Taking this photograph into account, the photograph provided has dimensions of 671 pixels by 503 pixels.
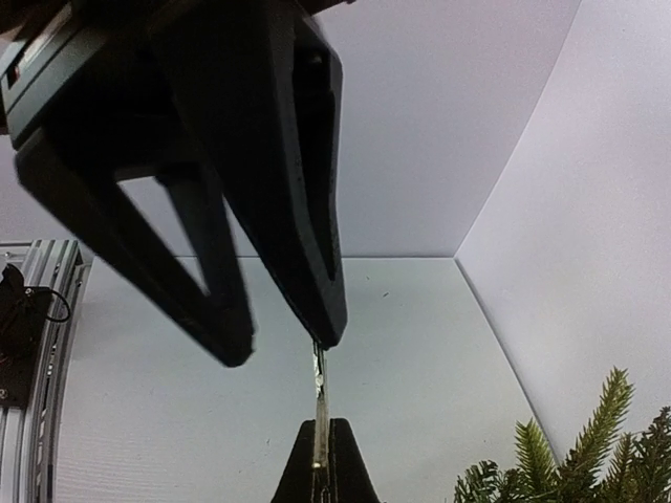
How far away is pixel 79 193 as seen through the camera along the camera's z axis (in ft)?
0.21

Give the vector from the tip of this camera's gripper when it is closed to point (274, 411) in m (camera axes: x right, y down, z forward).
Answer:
(-0.069, 0.154, 0.339)

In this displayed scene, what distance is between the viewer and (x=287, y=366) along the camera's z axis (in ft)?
1.59

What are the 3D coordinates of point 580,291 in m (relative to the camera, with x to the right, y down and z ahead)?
(0.384, 0.061, 0.456)

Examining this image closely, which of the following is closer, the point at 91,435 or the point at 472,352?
the point at 91,435

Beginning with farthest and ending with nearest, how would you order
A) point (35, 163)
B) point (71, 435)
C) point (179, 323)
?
point (71, 435) > point (179, 323) > point (35, 163)

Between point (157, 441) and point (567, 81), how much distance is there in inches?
30.63

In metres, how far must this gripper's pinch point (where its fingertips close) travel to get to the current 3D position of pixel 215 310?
0.05

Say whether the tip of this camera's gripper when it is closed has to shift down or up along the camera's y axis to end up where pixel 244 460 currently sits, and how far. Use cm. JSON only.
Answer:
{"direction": "down", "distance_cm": 19.8}

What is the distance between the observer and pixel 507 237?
60.9 cm

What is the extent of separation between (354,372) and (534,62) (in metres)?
0.56

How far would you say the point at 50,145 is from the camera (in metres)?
0.06

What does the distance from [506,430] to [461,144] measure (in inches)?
18.33

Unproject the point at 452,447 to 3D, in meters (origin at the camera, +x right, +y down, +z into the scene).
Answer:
(0.175, 0.277, 0.438)

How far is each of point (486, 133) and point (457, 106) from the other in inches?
3.46

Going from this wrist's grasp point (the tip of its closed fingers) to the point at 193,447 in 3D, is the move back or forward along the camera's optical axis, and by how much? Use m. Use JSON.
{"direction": "forward", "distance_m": 0.276}

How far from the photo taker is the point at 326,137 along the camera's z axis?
0.312ft

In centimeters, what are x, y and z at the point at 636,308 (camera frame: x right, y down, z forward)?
(41.7, 7.6, 35.9)

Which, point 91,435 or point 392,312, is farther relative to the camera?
point 392,312

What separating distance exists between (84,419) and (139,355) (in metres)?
0.12

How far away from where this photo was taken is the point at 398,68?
433mm

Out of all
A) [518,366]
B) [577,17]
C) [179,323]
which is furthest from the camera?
[518,366]

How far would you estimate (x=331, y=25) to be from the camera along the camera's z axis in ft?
1.23

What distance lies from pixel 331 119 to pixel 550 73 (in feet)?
1.92

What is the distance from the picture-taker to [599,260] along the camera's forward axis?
1.391 feet

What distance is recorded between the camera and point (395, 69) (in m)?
0.43
